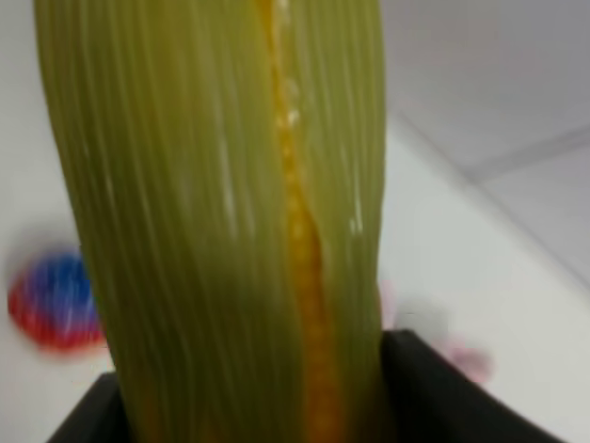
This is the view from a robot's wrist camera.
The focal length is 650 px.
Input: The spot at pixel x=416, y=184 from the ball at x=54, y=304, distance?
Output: 27 cm
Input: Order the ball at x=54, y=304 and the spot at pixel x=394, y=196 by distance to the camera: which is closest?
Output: the ball at x=54, y=304
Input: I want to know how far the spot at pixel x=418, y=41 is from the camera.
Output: 44 cm
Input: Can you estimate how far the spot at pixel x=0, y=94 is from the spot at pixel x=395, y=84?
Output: 27 cm
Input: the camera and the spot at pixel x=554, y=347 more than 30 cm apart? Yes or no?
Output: yes
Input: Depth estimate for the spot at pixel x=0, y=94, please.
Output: 42 cm
